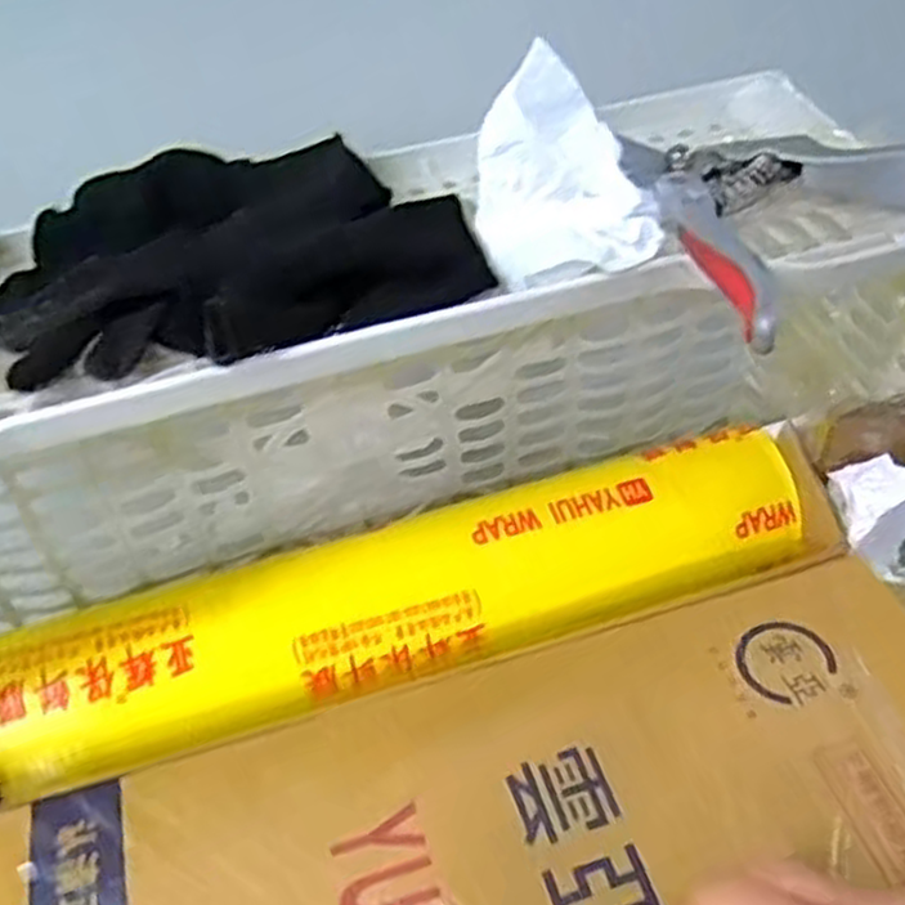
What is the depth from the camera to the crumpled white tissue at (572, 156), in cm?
37.9
